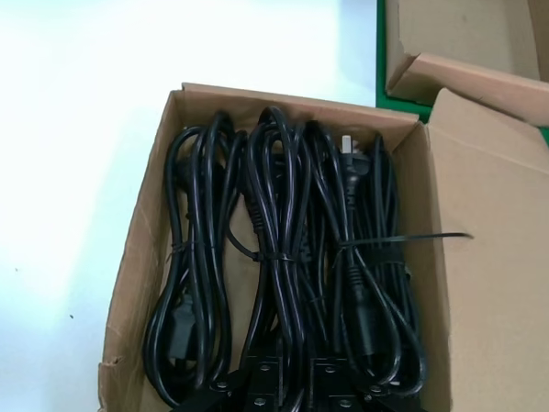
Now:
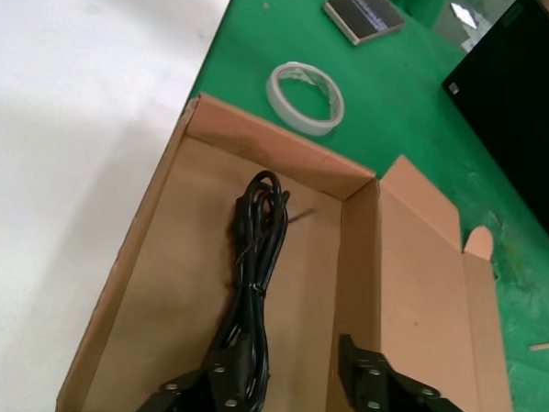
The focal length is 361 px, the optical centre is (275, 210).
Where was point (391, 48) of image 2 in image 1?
out of view
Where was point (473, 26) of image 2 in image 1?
out of view
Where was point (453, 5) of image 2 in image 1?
out of view
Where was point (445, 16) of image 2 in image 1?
out of view
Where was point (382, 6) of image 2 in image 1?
out of view
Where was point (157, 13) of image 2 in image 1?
out of view
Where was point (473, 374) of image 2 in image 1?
out of view
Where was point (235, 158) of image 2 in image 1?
out of view
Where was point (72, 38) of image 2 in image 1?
out of view
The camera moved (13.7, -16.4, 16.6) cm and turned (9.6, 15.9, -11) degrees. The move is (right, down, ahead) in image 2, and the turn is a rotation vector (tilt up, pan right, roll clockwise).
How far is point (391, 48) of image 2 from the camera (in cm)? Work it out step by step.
In image 1: out of view, so can't triangulate
Depth by eye ~ 55.6 cm
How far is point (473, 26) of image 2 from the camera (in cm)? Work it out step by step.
In image 1: out of view, so can't triangulate
Depth by eye ~ 284.1 cm
